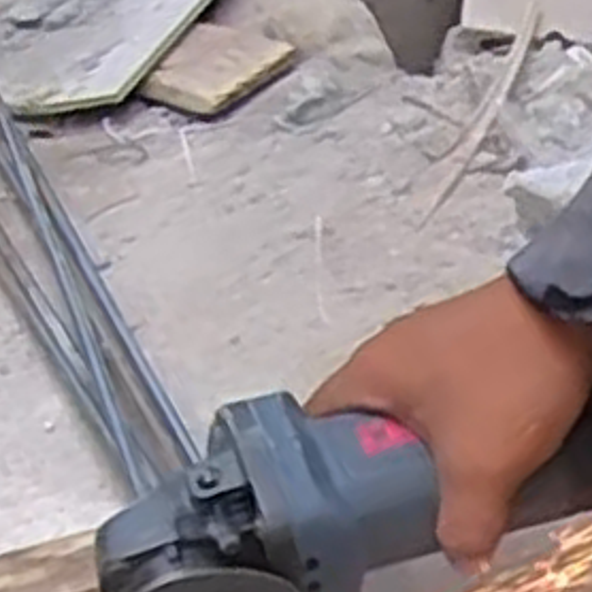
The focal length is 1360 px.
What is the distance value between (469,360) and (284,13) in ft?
1.830

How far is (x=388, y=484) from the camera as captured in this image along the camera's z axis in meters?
0.491

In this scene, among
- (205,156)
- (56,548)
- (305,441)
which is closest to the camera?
(305,441)

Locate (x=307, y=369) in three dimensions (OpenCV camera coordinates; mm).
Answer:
(6, 39, 721)

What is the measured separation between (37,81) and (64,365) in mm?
337

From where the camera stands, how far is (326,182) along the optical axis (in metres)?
0.850

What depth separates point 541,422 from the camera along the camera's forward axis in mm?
479

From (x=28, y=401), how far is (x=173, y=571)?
9.59 inches

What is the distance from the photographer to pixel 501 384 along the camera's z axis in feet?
1.574

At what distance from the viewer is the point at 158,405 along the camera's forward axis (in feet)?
2.127

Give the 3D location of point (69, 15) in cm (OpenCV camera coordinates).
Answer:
(-17.3, -21.4, 102.8)

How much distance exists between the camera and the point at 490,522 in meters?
0.483

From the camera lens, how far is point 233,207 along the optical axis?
84.2cm

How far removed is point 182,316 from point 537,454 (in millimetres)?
310

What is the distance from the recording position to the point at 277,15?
993mm

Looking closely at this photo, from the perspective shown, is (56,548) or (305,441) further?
(56,548)

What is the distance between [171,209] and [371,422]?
0.371 meters

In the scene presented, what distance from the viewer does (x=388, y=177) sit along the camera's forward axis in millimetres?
848

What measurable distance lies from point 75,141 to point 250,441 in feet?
1.554

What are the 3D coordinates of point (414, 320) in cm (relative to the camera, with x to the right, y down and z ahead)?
(4.4, 0.9, 51.2)

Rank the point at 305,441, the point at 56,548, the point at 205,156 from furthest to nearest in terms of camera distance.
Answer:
1. the point at 205,156
2. the point at 56,548
3. the point at 305,441
